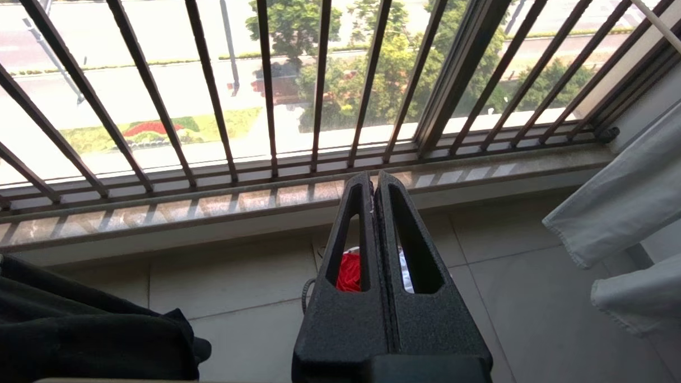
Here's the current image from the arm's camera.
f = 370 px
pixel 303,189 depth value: 1297 mm
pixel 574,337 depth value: 1381 mm
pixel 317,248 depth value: 1475 mm
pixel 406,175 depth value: 1374 mm
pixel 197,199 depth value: 1227 mm
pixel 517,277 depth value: 1492 mm
